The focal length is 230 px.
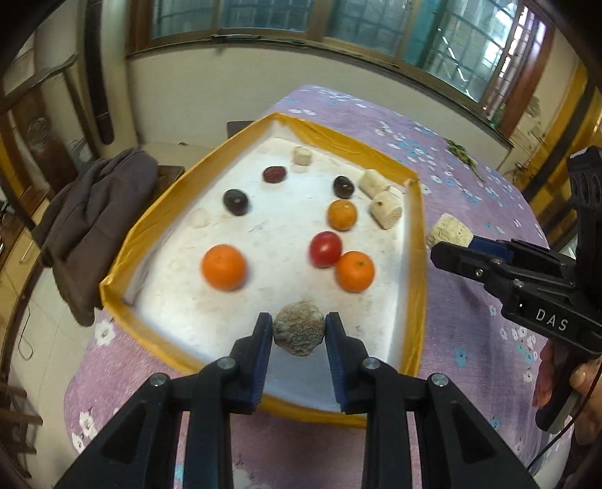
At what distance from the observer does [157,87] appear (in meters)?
1.069

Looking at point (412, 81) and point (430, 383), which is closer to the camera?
point (430, 383)

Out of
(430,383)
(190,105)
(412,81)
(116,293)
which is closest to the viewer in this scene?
(430,383)

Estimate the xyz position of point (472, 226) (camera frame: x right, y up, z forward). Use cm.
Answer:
(29.5, 5.5, 30.6)

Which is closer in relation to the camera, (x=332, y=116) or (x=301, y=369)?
(x=301, y=369)

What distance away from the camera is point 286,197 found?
9.67 inches

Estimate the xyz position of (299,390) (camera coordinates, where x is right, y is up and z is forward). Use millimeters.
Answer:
(2, -94, 146)

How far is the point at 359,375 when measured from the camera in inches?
2.86

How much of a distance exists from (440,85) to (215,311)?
156.0 cm

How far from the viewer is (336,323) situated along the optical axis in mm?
106

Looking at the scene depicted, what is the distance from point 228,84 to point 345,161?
4.268 feet

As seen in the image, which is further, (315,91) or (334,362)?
(315,91)

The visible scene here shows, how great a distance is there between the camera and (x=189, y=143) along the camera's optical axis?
1.499m

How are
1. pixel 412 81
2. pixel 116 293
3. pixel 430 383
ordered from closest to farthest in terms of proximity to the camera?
pixel 430 383 < pixel 116 293 < pixel 412 81

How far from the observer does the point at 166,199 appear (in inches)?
6.44

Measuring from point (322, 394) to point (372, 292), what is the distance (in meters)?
0.103

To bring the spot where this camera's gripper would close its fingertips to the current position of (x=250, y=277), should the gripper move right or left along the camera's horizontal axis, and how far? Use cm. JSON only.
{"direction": "left", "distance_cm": 3.8}

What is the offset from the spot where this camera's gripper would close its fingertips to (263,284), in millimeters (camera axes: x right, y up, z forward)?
(-27, 14, 55)

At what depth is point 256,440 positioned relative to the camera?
12.3 cm

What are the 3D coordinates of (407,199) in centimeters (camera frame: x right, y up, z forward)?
(15.2, 8.2, 28.6)

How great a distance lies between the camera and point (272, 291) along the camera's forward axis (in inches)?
7.24

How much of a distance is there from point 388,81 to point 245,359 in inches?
54.27

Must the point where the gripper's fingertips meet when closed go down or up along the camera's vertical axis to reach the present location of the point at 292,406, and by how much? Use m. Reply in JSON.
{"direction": "down", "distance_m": 0.053}

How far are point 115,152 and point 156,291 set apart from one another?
1766mm

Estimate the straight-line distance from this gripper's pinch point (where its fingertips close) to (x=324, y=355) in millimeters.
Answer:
55

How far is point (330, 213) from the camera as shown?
0.225m

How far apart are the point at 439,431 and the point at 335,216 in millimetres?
201
